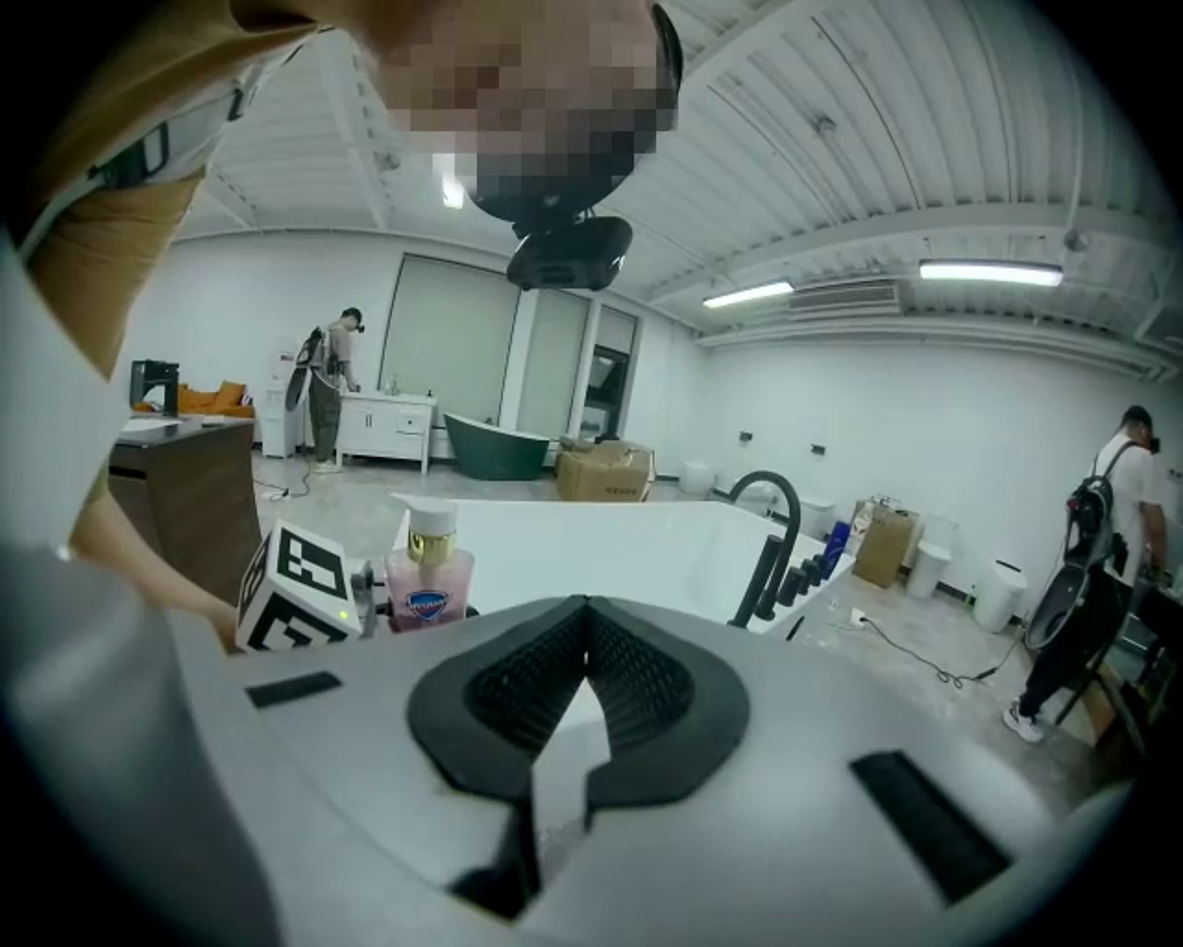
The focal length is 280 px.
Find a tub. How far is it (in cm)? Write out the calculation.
Location: (487, 452)
Edge pixels: (452, 443), (542, 465)
Apparent size = sqrt((542 - 452)**2 + (465 - 443)**2) = 93 px
Physical size ~ 106.8 cm
Distance = focal length * physical size / apparent size = 280 * 106.8 / 93 = 321.5 cm
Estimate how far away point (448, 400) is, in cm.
331.2
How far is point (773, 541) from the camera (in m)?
0.42
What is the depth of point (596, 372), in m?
4.13
